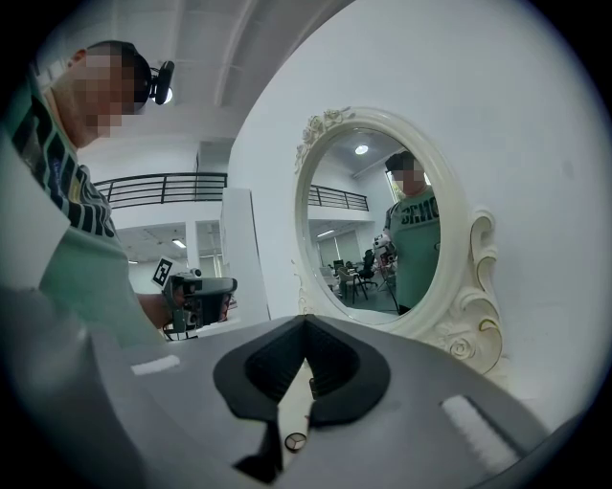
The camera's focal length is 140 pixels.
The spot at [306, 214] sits 57.6 centimetres from the camera.
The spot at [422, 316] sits 21.9 centimetres from the camera.
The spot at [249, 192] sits 128.8 centimetres from the camera.
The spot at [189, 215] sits 264.5 centimetres from the camera.
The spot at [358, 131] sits 31.9 centimetres from the camera.
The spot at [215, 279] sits 24.5 centimetres from the camera.
